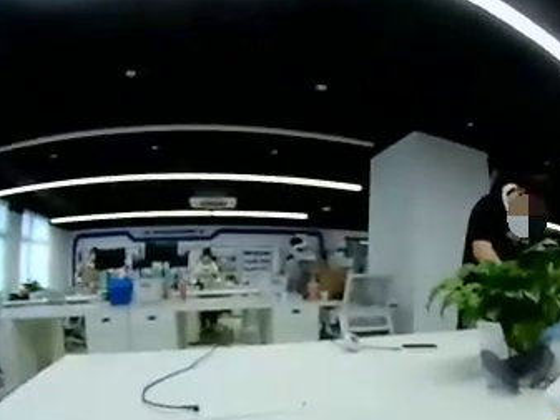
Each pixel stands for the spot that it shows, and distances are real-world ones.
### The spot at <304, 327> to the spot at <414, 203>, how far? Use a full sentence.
The estimated distance from the spot at <414, 203> to the spot at <304, 327> is 5.3 feet.

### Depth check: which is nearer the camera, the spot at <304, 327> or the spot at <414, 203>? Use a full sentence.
Checking the spot at <304, 327> against the spot at <414, 203>, the one with less depth is the spot at <304, 327>.

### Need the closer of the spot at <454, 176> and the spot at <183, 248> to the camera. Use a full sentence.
In this photo, of the spot at <454, 176> and the spot at <183, 248>, the one closer to the camera is the spot at <454, 176>.

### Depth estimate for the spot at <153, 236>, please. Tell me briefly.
The depth of the spot at <153, 236> is 19.7 feet.

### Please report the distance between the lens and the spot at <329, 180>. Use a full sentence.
The photo places the spot at <329, 180> at a depth of 18.4 feet.

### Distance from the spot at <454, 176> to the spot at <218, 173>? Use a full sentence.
The direct distance between the spot at <218, 173> and the spot at <454, 176> works out to 11.0 feet.

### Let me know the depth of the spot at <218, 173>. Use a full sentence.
The spot at <218, 173> lies at roughly 17.4 feet from the camera.

